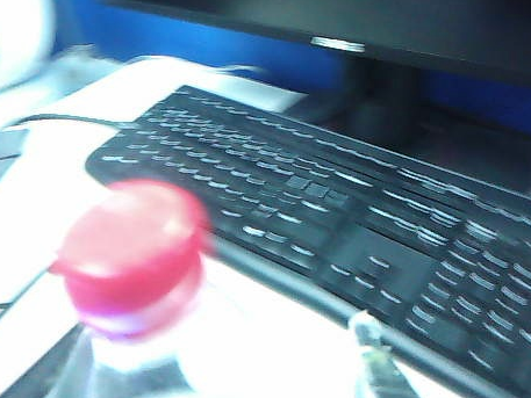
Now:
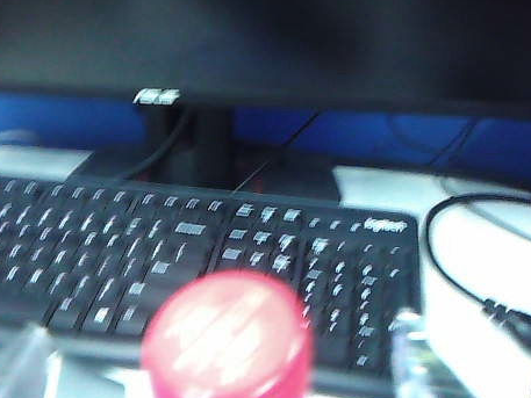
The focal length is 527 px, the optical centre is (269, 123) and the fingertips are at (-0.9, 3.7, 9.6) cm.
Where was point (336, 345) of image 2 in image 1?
[448, 331]
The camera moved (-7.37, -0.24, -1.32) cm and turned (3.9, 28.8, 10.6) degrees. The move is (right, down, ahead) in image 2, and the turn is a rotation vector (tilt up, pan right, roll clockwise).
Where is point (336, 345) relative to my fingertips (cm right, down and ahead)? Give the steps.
In image 1: (448, 331)
Lens distortion: small
With the camera's turn undone = (448, 331) rotated by (-3.9, -28.8, -10.6) degrees = (216, 349)
Shift in x = 216 − 336 = -120 px
Pixels from centre = 216 − 269 = -53 px
Depth = (focal length × move right − pixels from centre × move ahead) / shift = (527 × (-7.37) − (-53) × (-1.32)) / (-120) = (-3883.99 − 69.96) / (-120) = -3953.95 / (-120) = 32.9 cm
Right of the camera = (x − centre x) × depth / focal length = (336 − 269) × 32.9 / 527 = 4.2 cm
Down from the camera = (y − centre y) × depth / focal length = (345 − 123) × 32.9 / 527 = 13.9 cm
Offset = (right, down, depth) − fingertips = (4.2, 13.9, 32.9) − (-0.9, 3.7, 9.6) = (5.1, 10.2, 23.3) cm
Would the fingertips close on that exact spot? no
